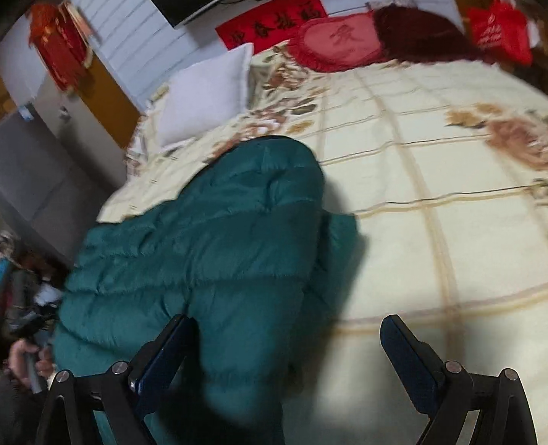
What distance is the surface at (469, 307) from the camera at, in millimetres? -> 95 mm
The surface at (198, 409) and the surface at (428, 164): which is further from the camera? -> the surface at (428, 164)
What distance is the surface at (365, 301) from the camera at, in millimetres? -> 134 mm
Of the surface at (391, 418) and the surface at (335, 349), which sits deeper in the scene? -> the surface at (335, 349)
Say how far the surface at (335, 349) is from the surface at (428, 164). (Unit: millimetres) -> 188 mm
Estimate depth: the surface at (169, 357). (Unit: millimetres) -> 79 mm
